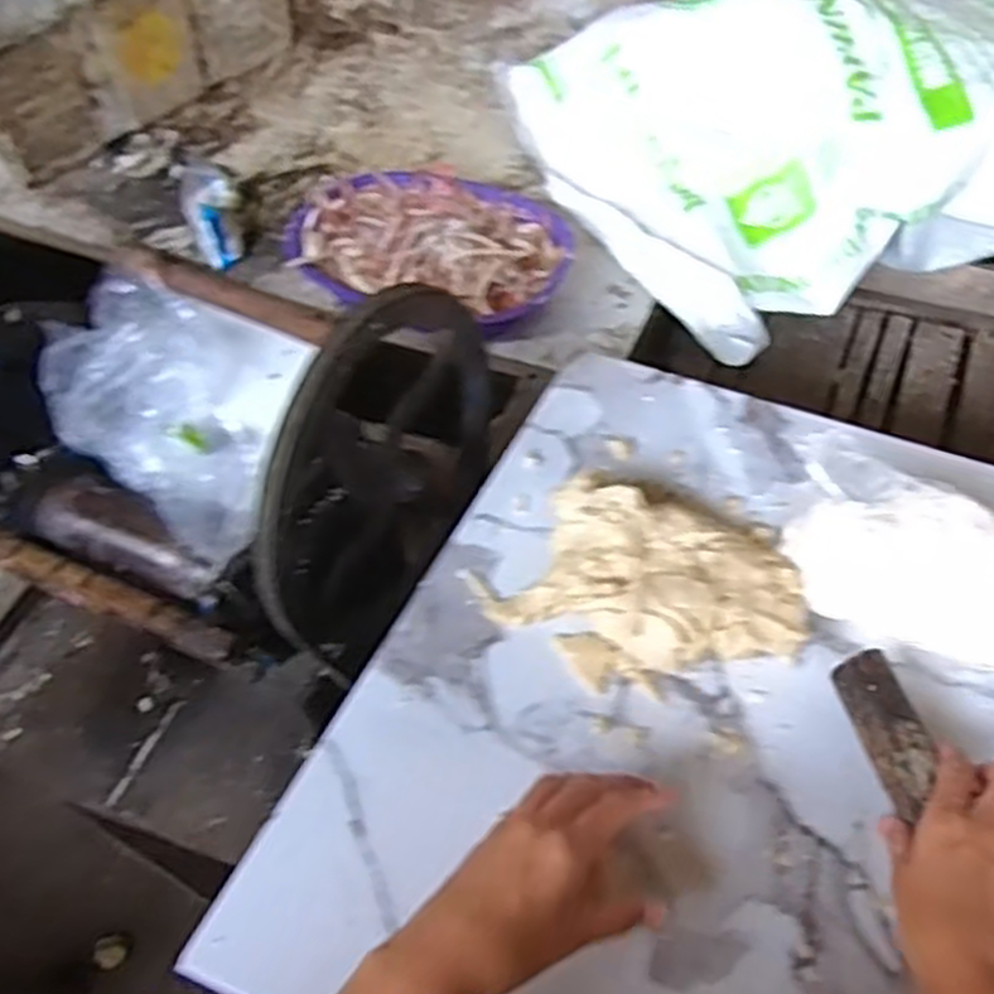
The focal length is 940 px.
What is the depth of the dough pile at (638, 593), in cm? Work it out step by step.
Opposite edges: (468, 582), (810, 628)
True size ≈ 21.4 cm
Size in pixels = √((810 - 468)² + (628 - 582)²) = 345 px
Depth = focal length × true size / size in pixels = 940 × 21.4 / 345 = 58.3 cm
